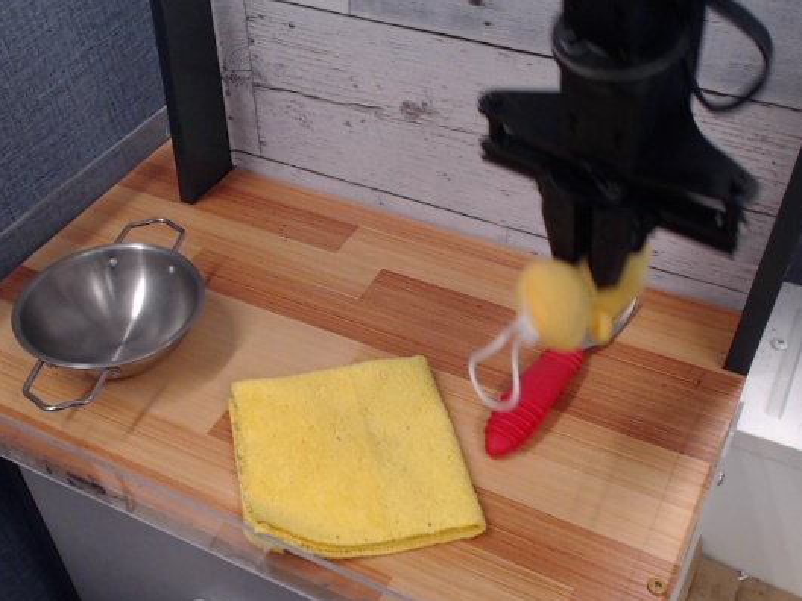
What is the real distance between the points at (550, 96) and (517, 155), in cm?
2.5
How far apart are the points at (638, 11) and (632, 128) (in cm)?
4.4
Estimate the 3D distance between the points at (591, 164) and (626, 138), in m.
0.018
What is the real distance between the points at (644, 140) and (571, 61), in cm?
4.3
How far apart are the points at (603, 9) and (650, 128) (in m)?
0.052
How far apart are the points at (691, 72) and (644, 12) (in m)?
0.065
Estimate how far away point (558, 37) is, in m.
0.287
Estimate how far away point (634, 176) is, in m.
0.312
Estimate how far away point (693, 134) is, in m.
0.316
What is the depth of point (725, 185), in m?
0.301
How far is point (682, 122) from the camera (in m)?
0.320
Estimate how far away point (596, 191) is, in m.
0.338
